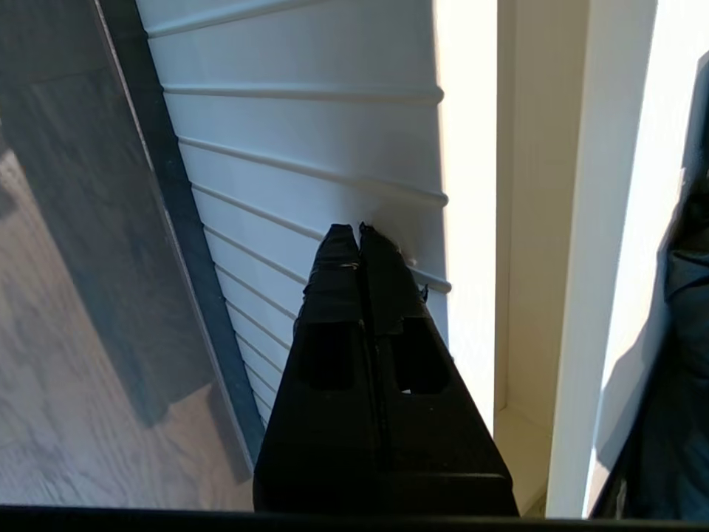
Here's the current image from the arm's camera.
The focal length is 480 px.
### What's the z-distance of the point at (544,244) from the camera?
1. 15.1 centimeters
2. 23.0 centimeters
2

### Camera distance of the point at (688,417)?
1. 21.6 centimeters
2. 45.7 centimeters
1

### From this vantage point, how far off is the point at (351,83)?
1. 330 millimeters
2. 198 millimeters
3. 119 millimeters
3

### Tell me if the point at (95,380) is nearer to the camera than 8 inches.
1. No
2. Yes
1

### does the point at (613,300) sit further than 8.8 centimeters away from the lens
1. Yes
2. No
1

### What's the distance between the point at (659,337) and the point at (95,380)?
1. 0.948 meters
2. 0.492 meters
2

